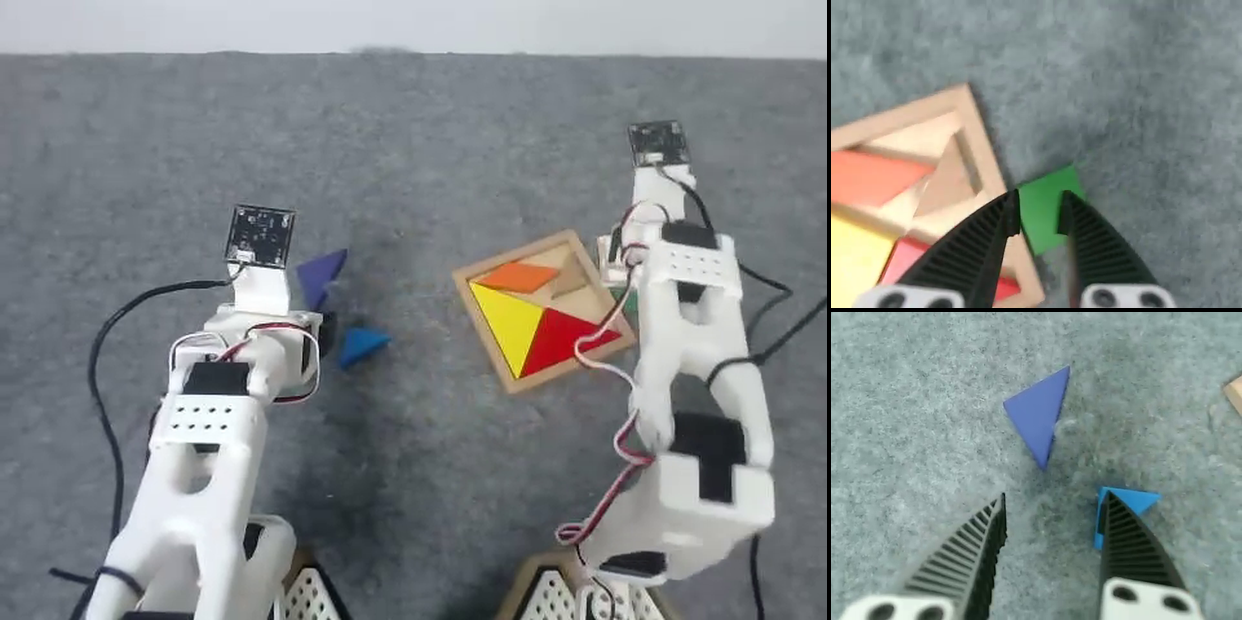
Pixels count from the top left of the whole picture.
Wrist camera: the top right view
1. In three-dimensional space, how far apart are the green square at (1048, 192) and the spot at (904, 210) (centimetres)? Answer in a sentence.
The estimated distance from the spot at (904, 210) to the green square at (1048, 192) is 7.8 centimetres.
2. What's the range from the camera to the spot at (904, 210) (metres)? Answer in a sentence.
The z-distance from the camera to the spot at (904, 210) is 0.156 metres.
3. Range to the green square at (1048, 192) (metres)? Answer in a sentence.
The z-distance from the camera to the green square at (1048, 192) is 0.154 metres.
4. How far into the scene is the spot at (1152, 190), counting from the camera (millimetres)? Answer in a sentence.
From where the picture was taken, the spot at (1152, 190) is about 167 millimetres away.
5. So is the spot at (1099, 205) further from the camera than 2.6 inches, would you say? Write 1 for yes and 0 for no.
1
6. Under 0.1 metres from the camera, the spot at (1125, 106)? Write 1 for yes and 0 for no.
0
